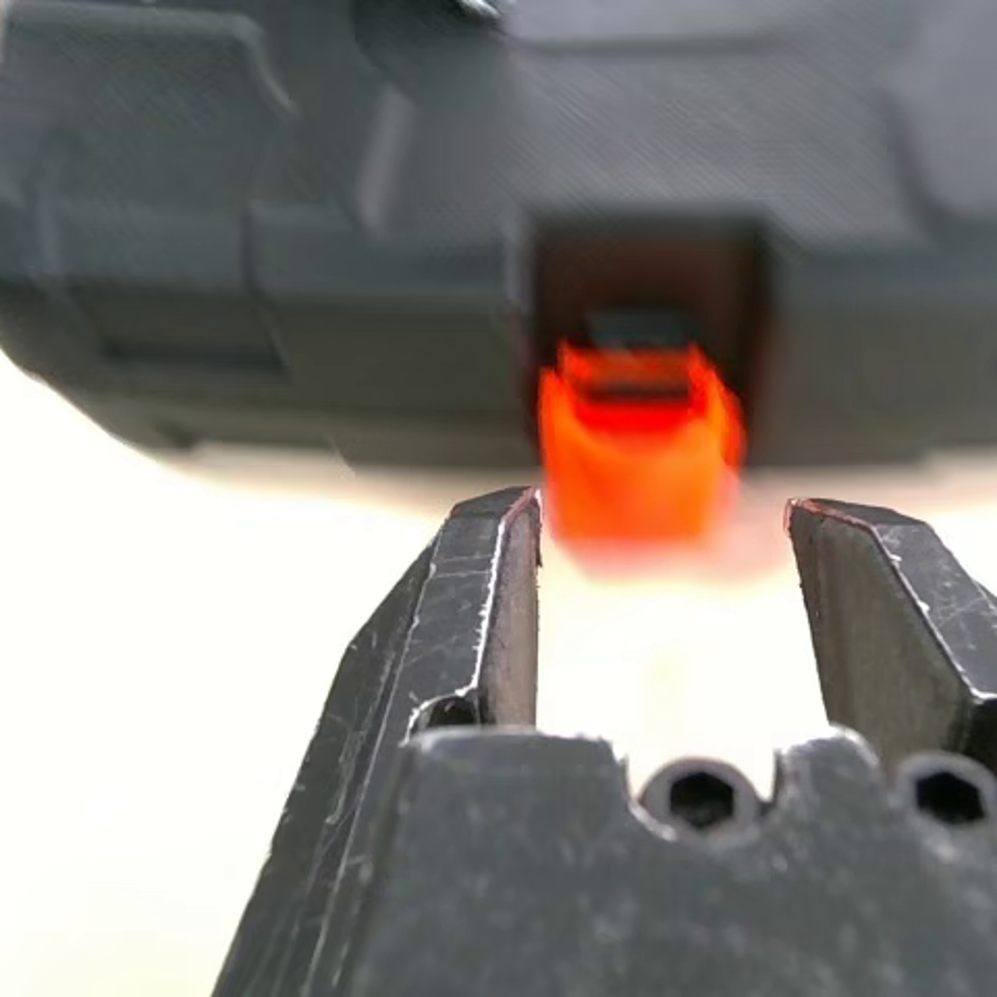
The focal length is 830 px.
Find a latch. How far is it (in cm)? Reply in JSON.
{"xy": [640, 437], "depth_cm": 12.8}
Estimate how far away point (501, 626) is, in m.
0.071
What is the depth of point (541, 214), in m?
0.117
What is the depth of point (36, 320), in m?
0.127
